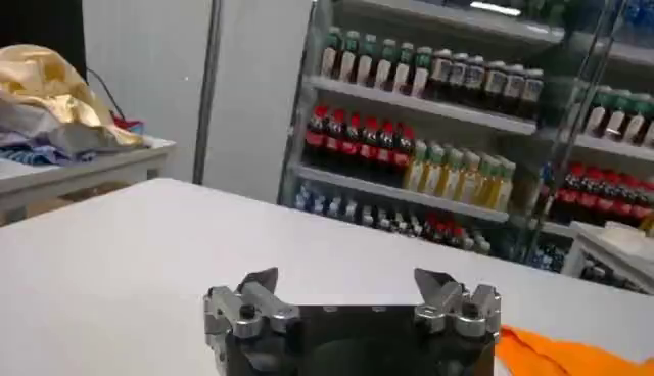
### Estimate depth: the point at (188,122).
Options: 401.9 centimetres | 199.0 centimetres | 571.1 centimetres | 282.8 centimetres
199.0 centimetres

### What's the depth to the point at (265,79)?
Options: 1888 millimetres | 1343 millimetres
1888 millimetres

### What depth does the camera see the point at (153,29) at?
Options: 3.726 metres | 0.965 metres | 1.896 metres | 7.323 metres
1.896 metres

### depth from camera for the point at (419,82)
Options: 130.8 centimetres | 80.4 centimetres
130.8 centimetres

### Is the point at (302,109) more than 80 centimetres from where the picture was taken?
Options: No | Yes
Yes

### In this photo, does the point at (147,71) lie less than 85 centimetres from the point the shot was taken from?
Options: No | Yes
No

